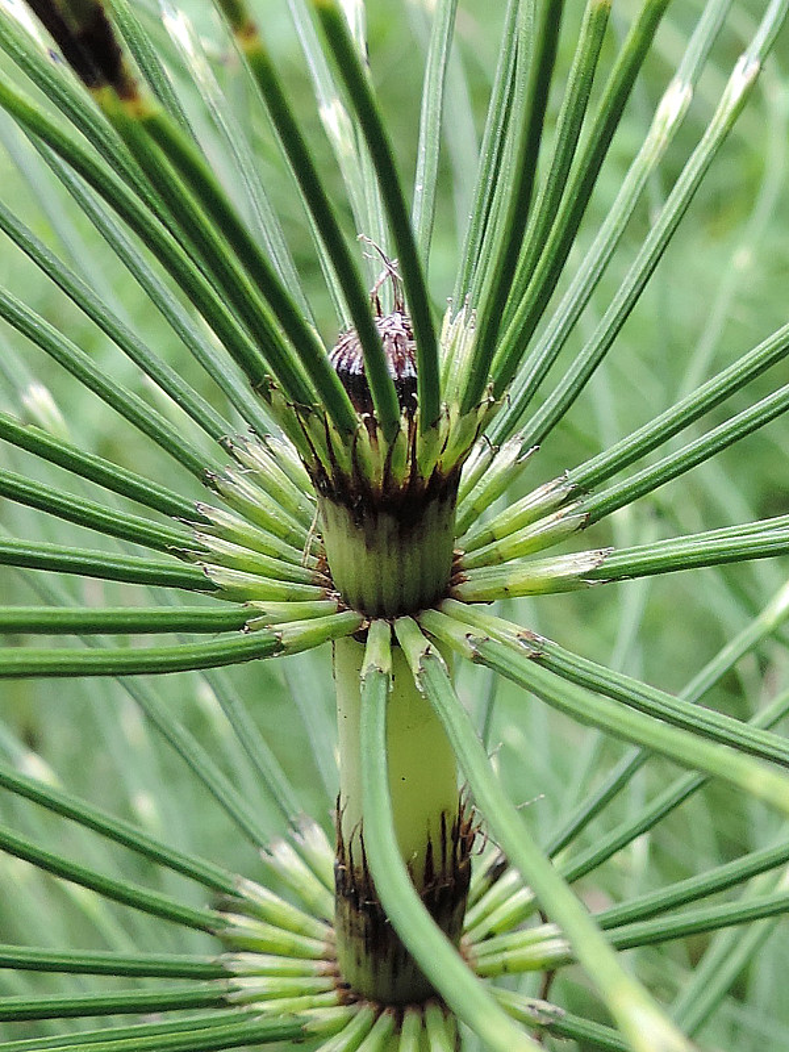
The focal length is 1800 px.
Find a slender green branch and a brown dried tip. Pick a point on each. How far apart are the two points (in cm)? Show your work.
Slender green branch: pixel (326, 228), depth ≈ 12.0 cm
Brown dried tip: pixel (395, 360), depth ≈ 14.5 cm
Difference in the image plane ≈ 0.8 cm
Depth difference = 14.5 − 12.0 = 2.5 cm
Distance = √(difference in the image plane² + depth difference²) = √(0.8² + 2.5²) = 2.6 cm
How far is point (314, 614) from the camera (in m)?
0.151
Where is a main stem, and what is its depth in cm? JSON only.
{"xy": [418, 744], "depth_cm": 15.8}
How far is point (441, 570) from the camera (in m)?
0.152
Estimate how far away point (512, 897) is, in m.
0.183
